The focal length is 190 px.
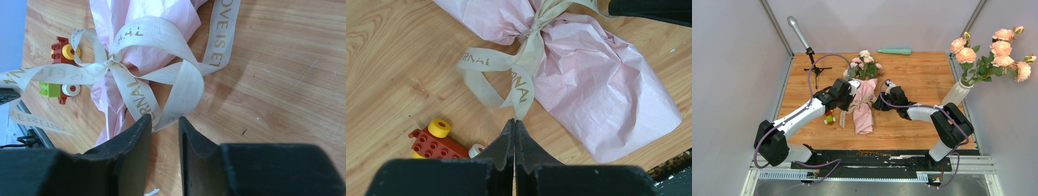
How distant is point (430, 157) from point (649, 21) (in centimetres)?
32.3

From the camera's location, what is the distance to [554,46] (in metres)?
0.18

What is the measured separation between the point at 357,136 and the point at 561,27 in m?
0.32

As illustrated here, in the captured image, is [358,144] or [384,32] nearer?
[384,32]

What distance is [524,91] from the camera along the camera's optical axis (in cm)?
13.4

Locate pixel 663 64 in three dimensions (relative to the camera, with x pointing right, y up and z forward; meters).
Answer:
(0.184, 0.043, 0.242)

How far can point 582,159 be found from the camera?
27.4 centimetres

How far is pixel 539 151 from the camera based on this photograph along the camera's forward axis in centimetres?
8.6

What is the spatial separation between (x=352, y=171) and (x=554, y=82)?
334 millimetres

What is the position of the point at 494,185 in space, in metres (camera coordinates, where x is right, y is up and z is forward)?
(-0.005, -0.017, 0.037)

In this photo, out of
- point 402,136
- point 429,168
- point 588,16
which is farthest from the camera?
point 402,136

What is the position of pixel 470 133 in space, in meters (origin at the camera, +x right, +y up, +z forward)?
(-0.069, -0.050, 0.269)

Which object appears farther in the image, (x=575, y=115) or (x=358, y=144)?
(x=358, y=144)

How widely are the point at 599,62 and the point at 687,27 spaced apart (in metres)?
0.14

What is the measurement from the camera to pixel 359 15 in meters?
0.24

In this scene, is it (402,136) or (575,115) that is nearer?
(575,115)

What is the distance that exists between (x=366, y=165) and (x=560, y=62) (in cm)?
32.3

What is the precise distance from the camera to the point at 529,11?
0.18m

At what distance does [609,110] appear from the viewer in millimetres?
196

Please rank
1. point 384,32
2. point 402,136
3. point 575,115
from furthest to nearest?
point 402,136, point 384,32, point 575,115

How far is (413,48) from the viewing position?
245mm

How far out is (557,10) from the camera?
0.17 metres

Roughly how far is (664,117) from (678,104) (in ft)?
0.36
